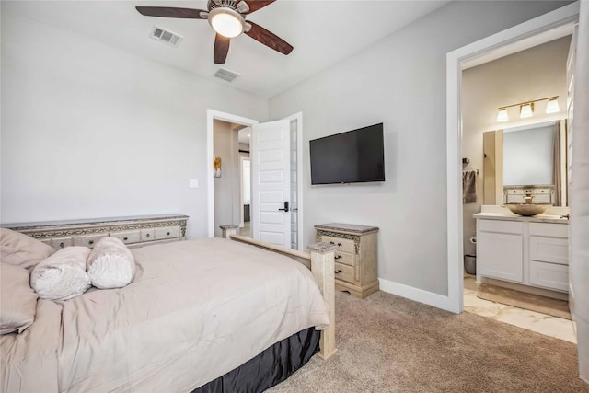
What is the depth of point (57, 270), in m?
1.076
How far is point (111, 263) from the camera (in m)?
1.203
